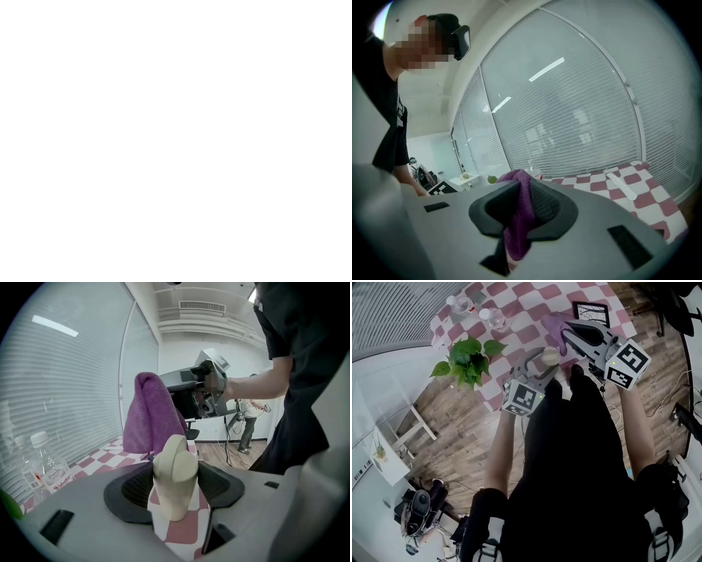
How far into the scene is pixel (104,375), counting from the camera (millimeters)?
439

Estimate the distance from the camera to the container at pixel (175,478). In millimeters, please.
89

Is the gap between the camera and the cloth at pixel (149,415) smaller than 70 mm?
no

